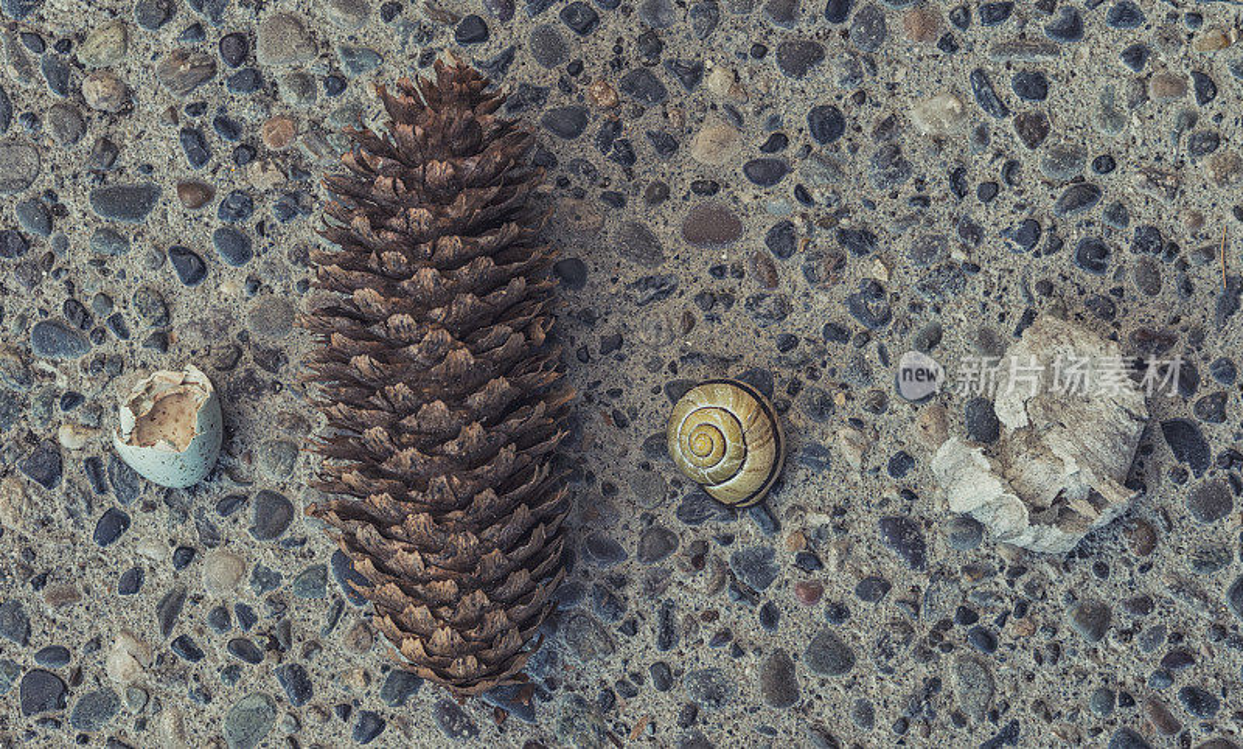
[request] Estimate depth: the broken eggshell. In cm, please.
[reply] I'd say 26.1 cm.
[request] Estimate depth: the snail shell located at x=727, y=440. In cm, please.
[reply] I'd say 25.1 cm.
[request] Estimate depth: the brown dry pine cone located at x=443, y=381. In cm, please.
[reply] I'd say 22.6 cm.
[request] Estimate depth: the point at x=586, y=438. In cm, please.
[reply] I'd say 26.7 cm.
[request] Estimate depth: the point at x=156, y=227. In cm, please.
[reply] I'd say 27.0 cm.
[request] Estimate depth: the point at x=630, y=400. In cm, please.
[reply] I'd say 26.7 cm.
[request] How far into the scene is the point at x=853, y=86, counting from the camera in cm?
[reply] Roughly 26.2 cm.
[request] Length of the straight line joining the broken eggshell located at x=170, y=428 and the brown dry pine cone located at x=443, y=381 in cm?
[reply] I'd say 6.7 cm.
